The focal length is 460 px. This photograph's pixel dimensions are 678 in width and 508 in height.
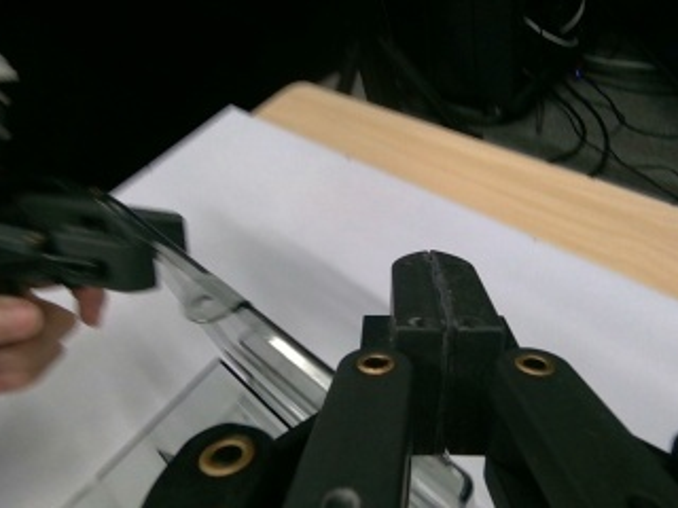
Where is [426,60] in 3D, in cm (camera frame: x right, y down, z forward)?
(27.7, -60.8, 142.0)

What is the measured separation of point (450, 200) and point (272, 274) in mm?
167

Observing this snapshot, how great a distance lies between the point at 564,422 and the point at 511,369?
1.3 centimetres

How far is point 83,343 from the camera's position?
0.393 meters

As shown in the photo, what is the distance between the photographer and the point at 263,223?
16.60 inches

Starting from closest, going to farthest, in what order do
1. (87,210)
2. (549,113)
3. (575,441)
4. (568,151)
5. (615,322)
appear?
1. (575,441)
2. (87,210)
3. (615,322)
4. (568,151)
5. (549,113)

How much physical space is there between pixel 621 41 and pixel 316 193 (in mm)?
1488

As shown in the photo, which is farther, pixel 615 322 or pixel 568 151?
pixel 568 151

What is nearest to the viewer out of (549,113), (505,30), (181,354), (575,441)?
(575,441)

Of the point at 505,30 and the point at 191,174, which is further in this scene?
the point at 505,30

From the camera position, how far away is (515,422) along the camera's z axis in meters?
0.061

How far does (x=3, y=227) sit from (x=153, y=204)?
11.29 inches

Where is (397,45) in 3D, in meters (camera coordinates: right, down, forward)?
(0.183, -0.651, 1.421)

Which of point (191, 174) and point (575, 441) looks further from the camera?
point (191, 174)

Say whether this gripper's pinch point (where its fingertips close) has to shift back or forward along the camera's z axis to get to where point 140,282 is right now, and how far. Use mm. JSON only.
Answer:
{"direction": "forward", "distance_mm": 89}

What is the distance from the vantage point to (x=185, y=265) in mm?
206

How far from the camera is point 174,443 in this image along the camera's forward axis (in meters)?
0.286

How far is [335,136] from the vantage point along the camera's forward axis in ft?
1.663

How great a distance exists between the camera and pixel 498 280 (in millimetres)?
315

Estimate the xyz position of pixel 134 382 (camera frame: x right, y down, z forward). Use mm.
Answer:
(-150, 95, 353)

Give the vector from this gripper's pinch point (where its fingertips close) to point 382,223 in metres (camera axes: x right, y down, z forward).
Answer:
(0.018, -0.034, 0.269)

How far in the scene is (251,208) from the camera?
44.1 centimetres

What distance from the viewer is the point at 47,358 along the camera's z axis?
269 mm

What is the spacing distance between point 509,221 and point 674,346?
0.500 feet

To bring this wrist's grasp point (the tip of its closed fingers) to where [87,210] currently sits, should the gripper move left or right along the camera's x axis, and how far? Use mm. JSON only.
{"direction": "left", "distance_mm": 141}

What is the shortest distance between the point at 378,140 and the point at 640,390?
1.098 ft

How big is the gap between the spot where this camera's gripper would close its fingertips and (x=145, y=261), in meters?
0.132
